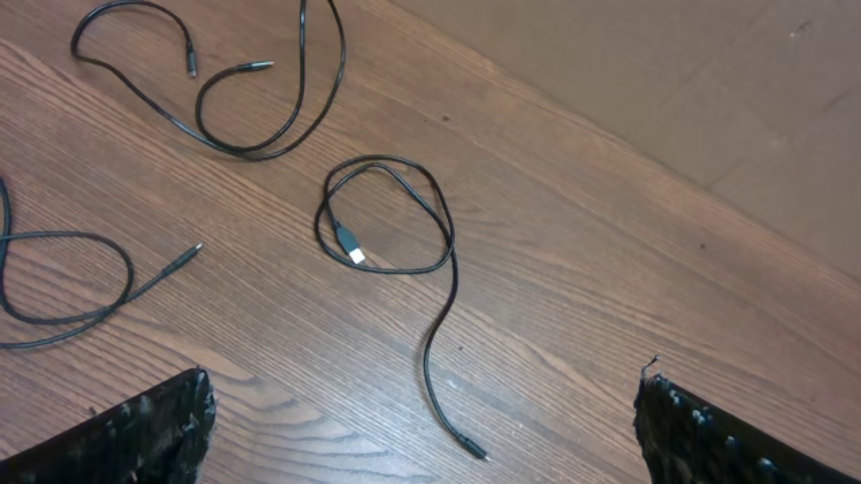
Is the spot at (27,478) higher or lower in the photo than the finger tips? Lower
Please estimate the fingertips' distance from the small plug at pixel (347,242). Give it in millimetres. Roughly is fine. Approx. 371 mm
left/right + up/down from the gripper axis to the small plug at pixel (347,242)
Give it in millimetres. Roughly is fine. 87 mm left, then 128 mm down
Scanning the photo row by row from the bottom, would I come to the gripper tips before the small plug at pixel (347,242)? Yes
